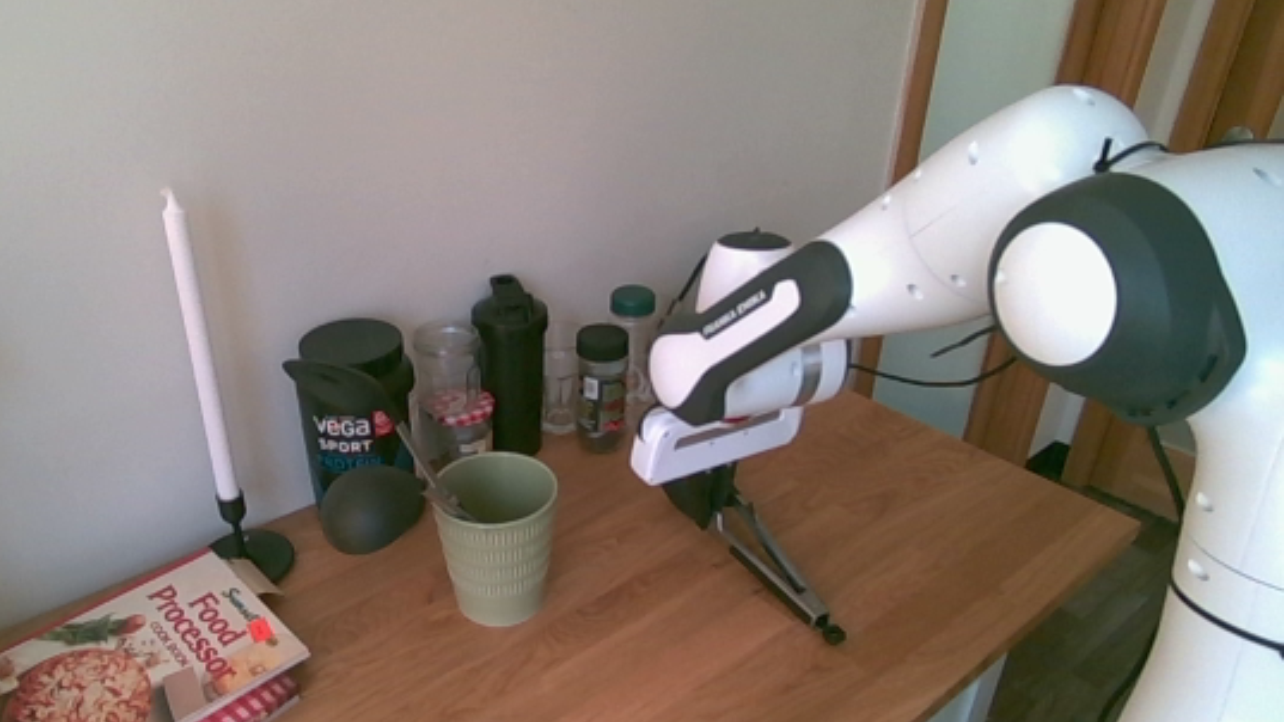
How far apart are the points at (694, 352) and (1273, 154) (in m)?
0.40
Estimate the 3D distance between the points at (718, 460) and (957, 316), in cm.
40.0
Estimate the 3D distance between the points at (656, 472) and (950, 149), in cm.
46.4
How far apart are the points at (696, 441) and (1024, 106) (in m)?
0.50
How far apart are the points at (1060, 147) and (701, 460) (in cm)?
52.6
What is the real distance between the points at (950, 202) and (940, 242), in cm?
2.6
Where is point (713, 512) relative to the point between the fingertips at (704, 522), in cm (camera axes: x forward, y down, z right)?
-1.9, -1.3, 0.7
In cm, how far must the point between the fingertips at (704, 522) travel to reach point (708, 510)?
3.1
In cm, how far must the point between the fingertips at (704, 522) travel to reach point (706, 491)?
6.1
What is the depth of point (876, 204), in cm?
63.8
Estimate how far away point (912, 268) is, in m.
0.61
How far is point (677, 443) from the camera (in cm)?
96.0
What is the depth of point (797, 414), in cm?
101.3
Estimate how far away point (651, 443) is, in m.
0.95
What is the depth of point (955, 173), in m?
0.56
